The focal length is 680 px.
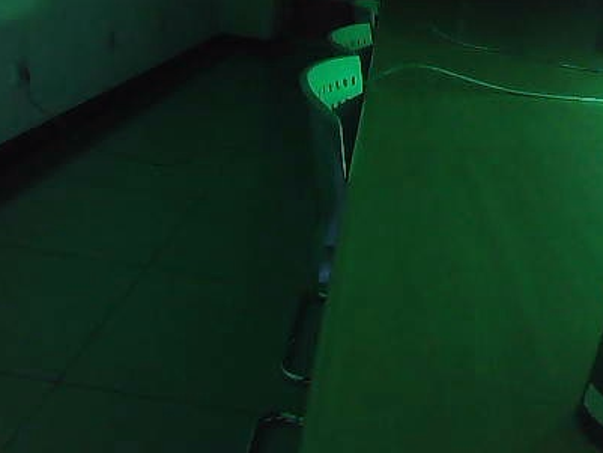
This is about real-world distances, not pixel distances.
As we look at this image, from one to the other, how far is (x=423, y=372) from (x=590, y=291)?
19.8cm

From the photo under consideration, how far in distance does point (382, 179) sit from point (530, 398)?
1.308ft

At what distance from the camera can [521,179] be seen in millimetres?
803

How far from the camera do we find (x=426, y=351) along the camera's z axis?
45.3cm

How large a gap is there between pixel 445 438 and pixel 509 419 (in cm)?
4.6

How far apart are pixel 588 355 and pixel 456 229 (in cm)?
21.4

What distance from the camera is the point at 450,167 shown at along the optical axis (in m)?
0.831

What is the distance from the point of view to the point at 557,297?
1.754 ft

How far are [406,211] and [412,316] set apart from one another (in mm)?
212

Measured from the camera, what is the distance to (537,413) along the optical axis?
39.8 centimetres

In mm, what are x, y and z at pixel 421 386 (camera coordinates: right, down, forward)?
(74, 98, 416)

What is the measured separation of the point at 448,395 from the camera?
16.13 inches

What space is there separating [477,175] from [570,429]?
458 millimetres

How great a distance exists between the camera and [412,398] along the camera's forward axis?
0.405 meters

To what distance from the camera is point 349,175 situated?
78.4 cm

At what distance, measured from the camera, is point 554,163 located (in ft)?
2.853

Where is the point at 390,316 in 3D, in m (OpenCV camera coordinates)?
(0.065, 0.066, 0.493)

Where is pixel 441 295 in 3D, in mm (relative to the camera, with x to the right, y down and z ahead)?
(109, 54, 527)
